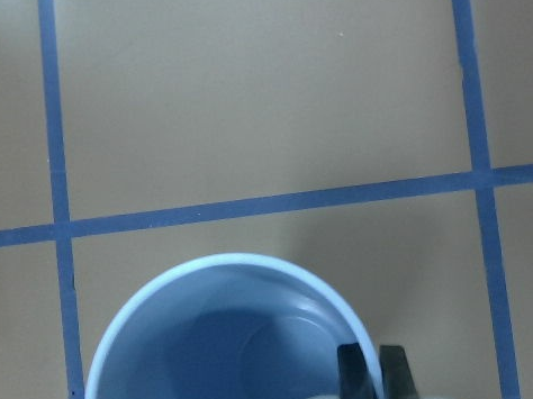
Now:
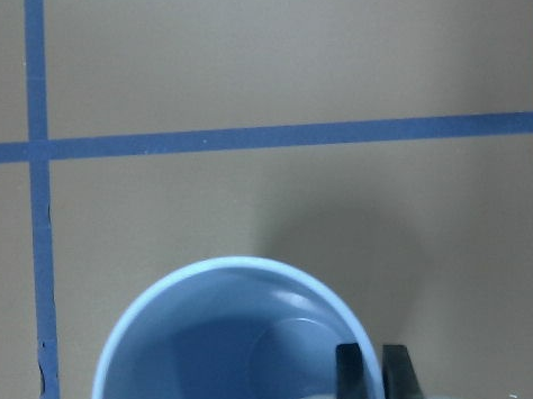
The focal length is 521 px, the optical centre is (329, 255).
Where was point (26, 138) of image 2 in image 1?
[52, 221]
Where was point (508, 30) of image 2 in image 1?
[442, 107]
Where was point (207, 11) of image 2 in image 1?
[195, 108]
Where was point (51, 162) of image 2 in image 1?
[73, 239]
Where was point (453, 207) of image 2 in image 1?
[407, 255]
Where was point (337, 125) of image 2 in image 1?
[307, 193]
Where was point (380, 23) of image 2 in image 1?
[337, 107]
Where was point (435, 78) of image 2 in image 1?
[385, 149]
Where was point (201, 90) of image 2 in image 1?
[194, 172]
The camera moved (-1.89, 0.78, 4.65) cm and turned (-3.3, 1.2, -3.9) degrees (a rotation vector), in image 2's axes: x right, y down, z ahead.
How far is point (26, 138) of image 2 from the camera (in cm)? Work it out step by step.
In image 1: (52, 221)
Lens distortion: small
Corrected for the turn = (52, 221) rotated by (3.3, -1.2, 3.9) degrees = (40, 171)
Shift in y = 171 - 138 = 33 px
Pixels from centre = 171 - 255 = -84 px
Depth = (focal length * move down - pixels from centre * move ahead) / shift = (521 * 0.78 - (-84) * 4.65) / 33 = (406.38 - (-390.6)) / 33 = 796.98 / 33 = 24.2 cm
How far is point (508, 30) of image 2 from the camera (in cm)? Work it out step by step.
In image 1: (442, 107)
Lens distortion: small
Corrected for the turn = (442, 107) rotated by (3.3, -1.2, 3.9) degrees = (443, 83)
Shift in x = 443 - 508 = -65 px
Pixels from centre = 443 - 329 = 114 px
Depth = (focal length * move right - pixels from centre * move ahead) / shift = (521 * (-1.89) - 114 * 4.65) / (-65) = (-984.69 - 530.1) / (-65) = -1514.79 / (-65) = 23.3 cm
